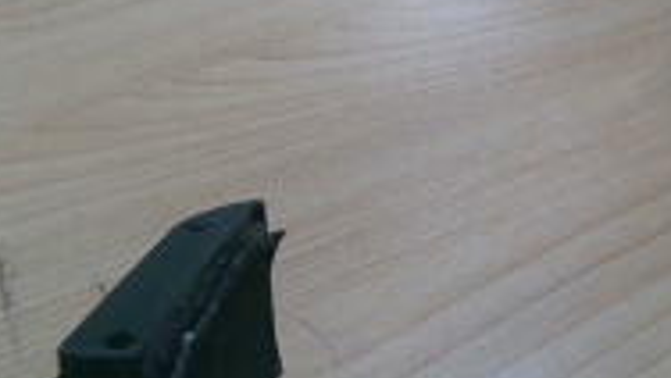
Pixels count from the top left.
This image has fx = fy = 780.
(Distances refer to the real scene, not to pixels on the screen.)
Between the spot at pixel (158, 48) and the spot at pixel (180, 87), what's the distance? 0.018 m
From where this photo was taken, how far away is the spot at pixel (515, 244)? 0.199 m
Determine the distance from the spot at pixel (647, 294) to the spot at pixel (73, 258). 0.144 m
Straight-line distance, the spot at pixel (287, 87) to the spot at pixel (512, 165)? 0.071 m
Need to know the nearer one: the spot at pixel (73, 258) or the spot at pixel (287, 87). The spot at pixel (73, 258)
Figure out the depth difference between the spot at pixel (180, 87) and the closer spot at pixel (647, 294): 0.049 m
